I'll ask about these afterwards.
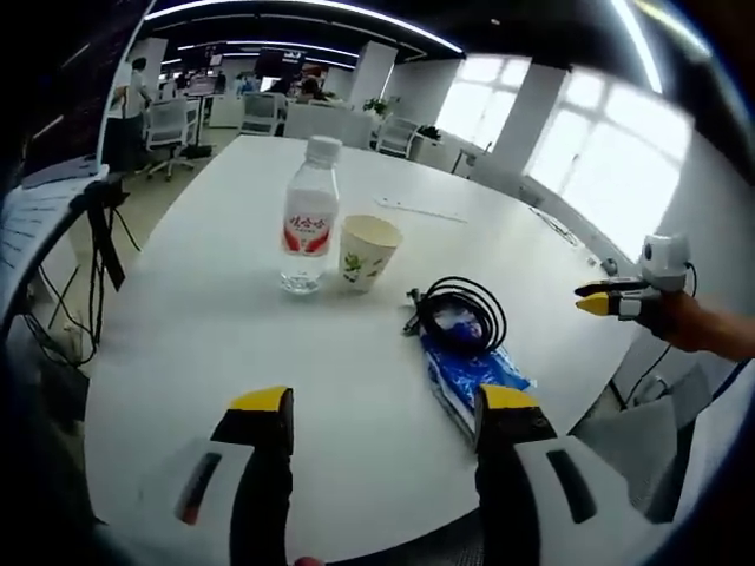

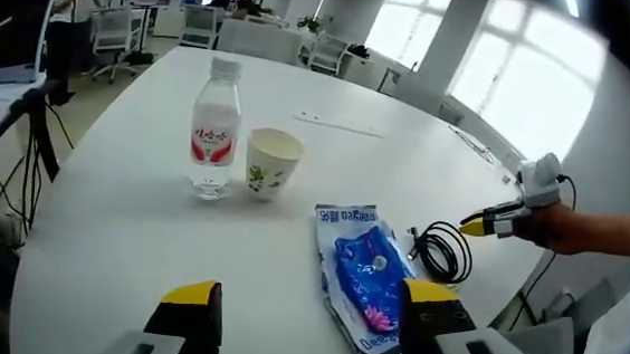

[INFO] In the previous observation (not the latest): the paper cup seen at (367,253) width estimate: 6.0 centimetres
